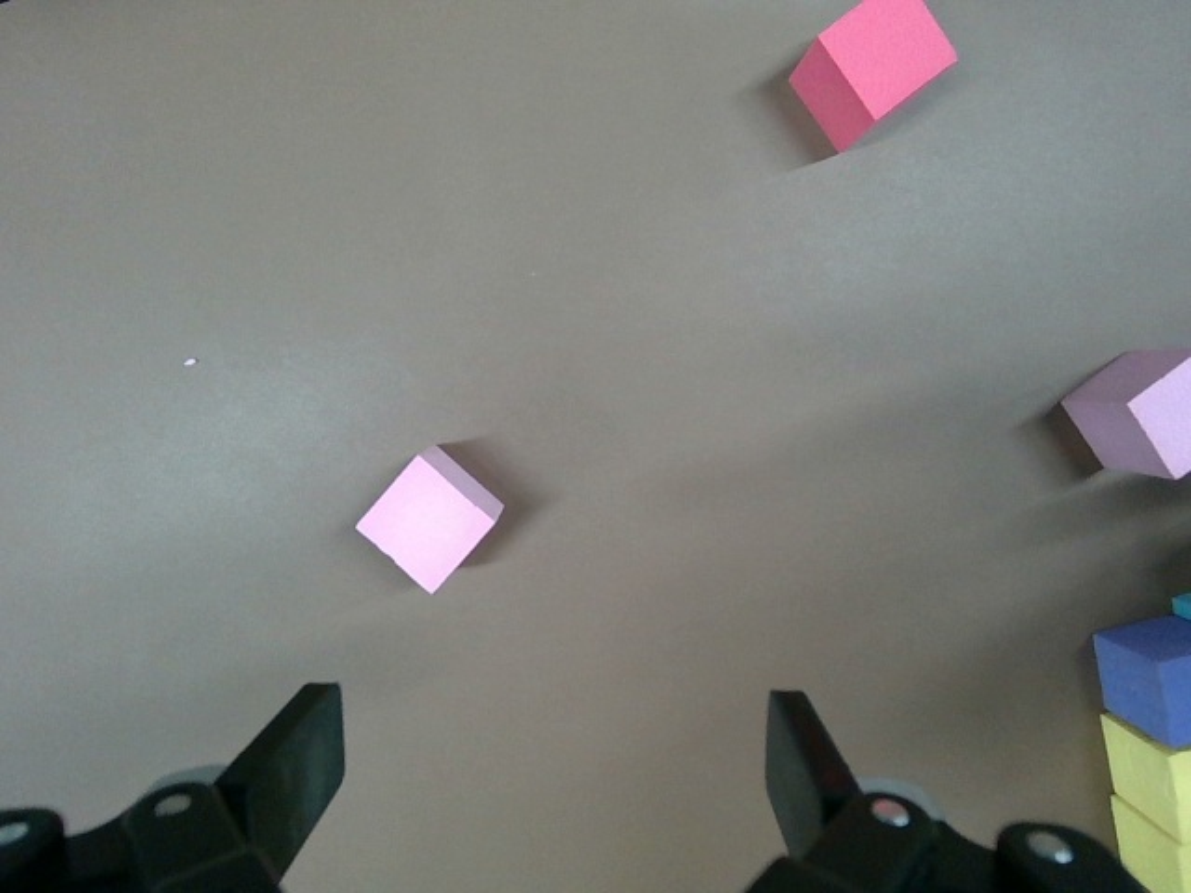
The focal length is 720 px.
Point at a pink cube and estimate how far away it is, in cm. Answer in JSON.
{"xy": [432, 518], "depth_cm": 43.3}
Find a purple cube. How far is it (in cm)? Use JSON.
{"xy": [1147, 674], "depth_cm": 46.9}
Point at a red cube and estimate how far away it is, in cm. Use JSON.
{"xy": [873, 66], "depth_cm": 41.5}
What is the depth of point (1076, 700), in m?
0.522
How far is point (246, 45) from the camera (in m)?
0.459
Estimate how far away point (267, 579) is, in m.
0.495
